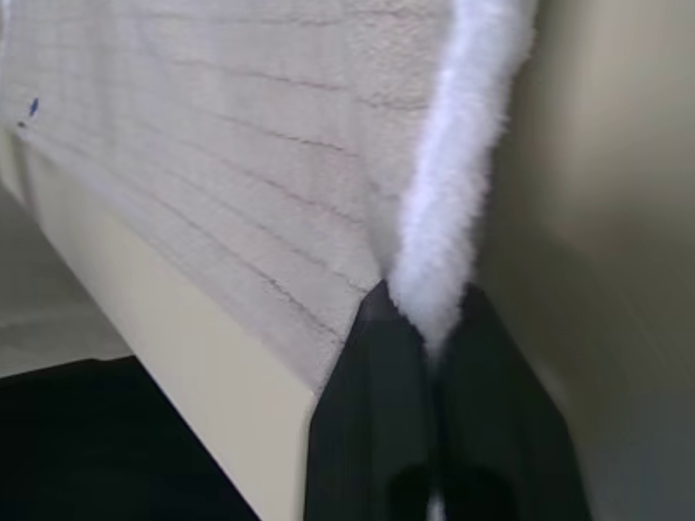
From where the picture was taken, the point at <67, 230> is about 52.2 centimetres away.
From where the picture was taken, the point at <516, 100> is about 12.0 centimetres away.
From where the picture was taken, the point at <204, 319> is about 29.0 centimetres away.
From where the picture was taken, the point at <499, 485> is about 8.0 centimetres away.
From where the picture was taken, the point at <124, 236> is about 37.8 centimetres away.
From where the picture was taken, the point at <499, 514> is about 8.0 centimetres away.
